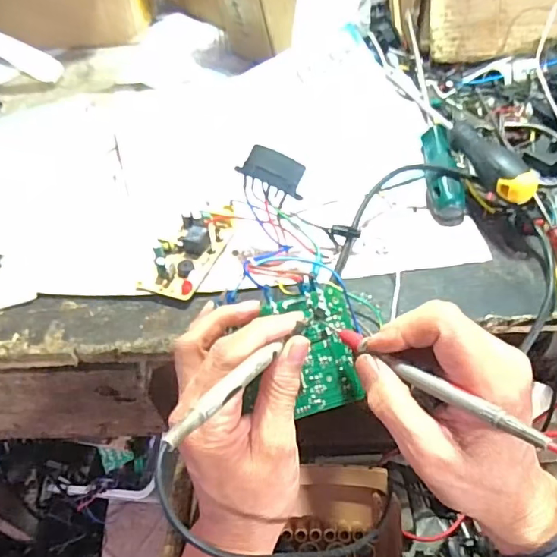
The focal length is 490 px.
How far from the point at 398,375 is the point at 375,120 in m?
0.30

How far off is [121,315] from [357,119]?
11.54 inches

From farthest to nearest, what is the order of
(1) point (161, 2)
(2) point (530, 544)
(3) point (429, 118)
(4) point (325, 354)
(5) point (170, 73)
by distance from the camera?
(1) point (161, 2) → (5) point (170, 73) → (3) point (429, 118) → (4) point (325, 354) → (2) point (530, 544)

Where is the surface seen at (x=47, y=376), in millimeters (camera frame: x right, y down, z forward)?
(-204, 86, 435)

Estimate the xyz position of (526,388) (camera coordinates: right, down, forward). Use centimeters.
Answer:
(12.7, 5.6, 25.2)

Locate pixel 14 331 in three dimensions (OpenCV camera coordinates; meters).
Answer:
(-0.200, 0.040, 0.371)

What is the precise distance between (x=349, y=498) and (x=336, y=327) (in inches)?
6.17

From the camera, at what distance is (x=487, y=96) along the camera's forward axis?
502 millimetres

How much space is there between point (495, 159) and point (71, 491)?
2.731 feet

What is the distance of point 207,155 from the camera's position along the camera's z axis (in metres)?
0.50

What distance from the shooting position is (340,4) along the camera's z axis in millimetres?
508

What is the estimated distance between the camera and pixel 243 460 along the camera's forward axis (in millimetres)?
269

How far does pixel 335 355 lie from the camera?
12.79 inches

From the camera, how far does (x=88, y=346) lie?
1.172 feet

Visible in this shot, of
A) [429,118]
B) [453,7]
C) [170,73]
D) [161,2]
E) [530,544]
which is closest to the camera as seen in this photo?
[530,544]

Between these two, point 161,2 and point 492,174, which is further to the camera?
point 161,2

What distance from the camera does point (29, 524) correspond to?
36.16 inches

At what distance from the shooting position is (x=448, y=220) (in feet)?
1.34

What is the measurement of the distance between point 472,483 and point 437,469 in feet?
0.07

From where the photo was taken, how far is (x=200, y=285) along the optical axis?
0.38 metres

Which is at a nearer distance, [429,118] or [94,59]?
[429,118]

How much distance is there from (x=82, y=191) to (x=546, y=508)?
17.60 inches

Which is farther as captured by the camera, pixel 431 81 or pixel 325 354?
pixel 431 81
